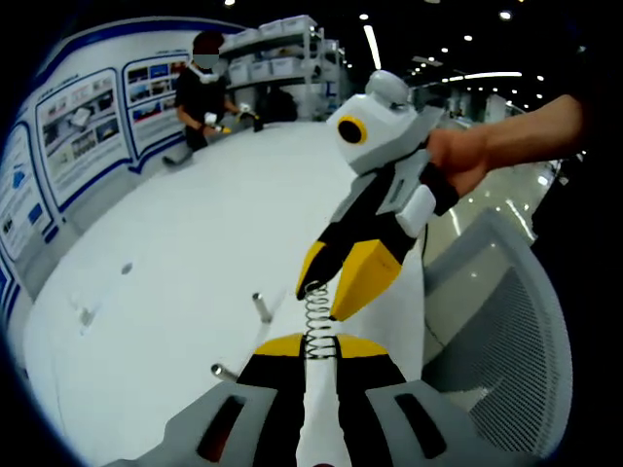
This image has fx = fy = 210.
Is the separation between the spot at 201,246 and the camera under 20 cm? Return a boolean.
false
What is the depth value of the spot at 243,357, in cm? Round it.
22 cm
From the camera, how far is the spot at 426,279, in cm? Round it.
31 cm
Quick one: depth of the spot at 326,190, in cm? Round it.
54 cm
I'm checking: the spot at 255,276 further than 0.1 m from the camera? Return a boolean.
true
